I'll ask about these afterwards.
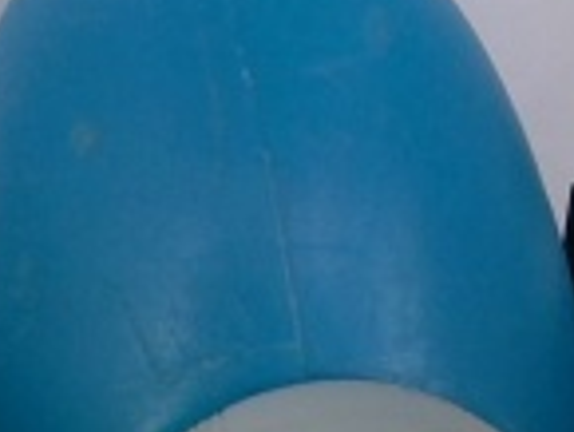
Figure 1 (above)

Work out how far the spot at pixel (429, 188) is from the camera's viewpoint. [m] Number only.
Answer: 0.083
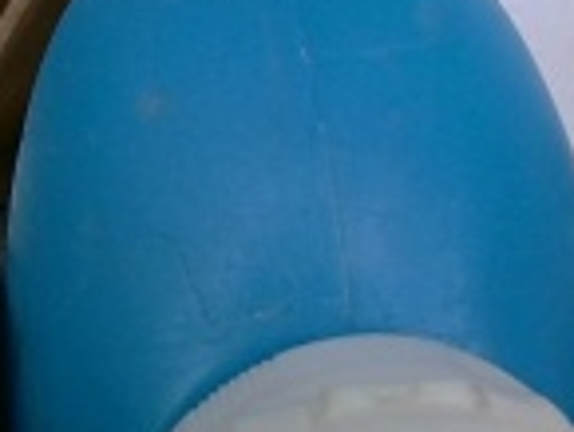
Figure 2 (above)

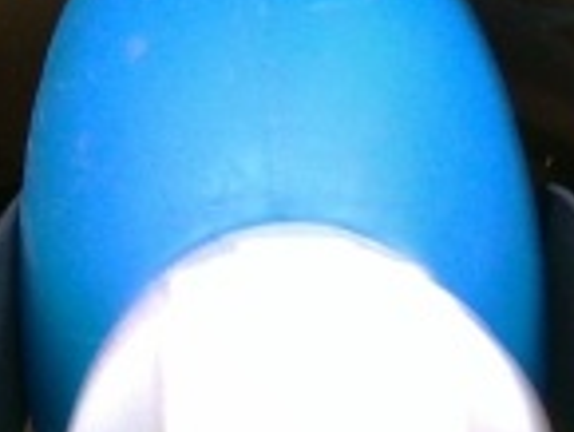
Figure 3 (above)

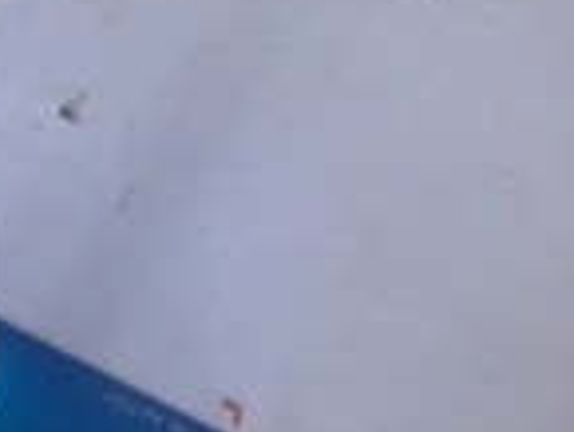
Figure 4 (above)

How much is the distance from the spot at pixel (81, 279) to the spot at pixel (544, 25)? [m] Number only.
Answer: 0.211
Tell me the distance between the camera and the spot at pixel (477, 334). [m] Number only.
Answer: 0.352
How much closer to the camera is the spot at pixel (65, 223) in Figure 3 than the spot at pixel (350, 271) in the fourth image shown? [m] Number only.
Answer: 0.264
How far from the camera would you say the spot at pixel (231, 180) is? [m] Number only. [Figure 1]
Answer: 0.079
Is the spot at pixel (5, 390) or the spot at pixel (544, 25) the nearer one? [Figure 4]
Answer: spot at pixel (5, 390)
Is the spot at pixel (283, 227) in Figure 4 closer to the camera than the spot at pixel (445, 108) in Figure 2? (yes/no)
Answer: No
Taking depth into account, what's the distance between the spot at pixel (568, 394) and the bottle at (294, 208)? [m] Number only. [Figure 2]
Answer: 0.033
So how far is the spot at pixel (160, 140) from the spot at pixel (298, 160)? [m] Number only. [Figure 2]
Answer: 0.014
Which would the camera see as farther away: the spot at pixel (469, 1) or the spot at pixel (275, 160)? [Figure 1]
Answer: spot at pixel (469, 1)
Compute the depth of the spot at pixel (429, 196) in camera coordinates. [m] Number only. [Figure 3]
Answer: 0.082
